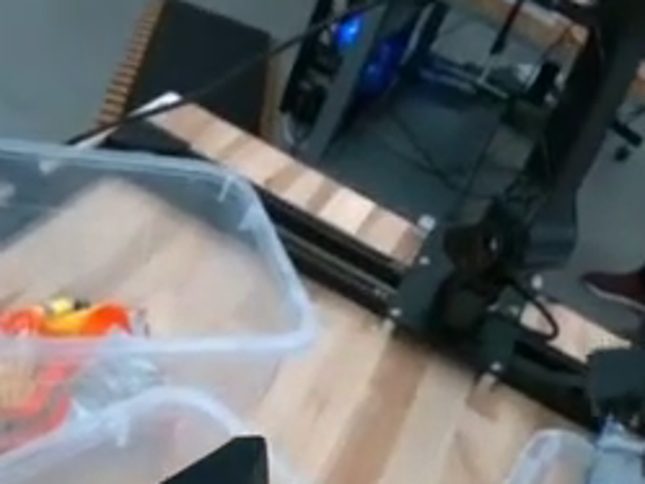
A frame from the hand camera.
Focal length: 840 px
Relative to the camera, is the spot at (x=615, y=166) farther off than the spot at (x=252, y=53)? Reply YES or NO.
YES
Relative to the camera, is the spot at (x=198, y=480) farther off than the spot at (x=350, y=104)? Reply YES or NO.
NO
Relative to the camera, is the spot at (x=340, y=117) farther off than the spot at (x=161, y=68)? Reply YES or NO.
NO
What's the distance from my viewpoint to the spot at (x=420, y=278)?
Close to 0.84m.
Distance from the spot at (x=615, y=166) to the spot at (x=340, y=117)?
I'd say 2.09m.
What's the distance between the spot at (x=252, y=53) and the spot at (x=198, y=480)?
My estimate is 3.15m.
